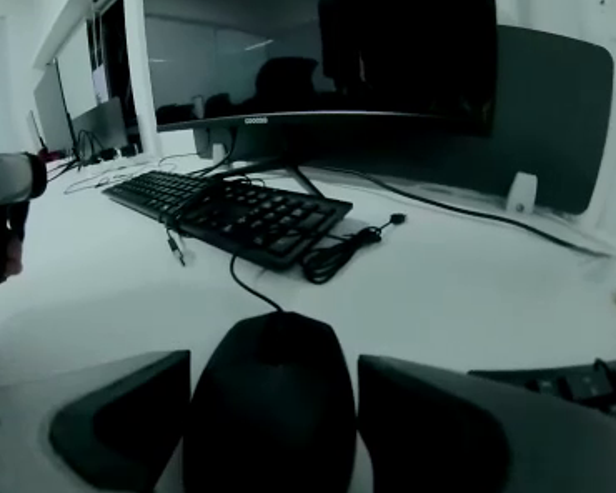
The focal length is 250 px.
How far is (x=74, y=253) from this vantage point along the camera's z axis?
0.729 feet

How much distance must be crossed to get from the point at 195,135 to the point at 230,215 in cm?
45.0

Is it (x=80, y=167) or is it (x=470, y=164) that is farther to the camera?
(x=80, y=167)

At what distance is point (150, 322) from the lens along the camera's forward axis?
15.0cm

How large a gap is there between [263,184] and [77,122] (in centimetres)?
130.5

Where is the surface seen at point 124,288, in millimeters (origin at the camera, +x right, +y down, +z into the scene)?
(-153, 38, 178)

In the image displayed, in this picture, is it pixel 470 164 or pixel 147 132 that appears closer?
pixel 470 164

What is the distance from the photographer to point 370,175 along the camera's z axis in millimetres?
427

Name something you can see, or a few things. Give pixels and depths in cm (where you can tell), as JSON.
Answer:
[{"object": "large black keyboard", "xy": [237, 215], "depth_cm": 24.6}, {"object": "black wired computer mouse", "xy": [267, 452]}]

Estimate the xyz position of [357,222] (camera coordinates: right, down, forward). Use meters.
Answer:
(0.055, -0.027, 0.283)

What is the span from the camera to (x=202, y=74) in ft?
1.182

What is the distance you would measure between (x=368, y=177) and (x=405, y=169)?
0.066 m

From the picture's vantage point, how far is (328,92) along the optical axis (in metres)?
0.287

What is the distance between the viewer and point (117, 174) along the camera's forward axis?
1.961ft

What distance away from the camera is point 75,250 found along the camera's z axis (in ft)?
0.745

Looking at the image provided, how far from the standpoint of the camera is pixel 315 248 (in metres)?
0.217

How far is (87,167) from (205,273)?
108.5cm

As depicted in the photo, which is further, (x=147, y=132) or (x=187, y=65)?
(x=147, y=132)
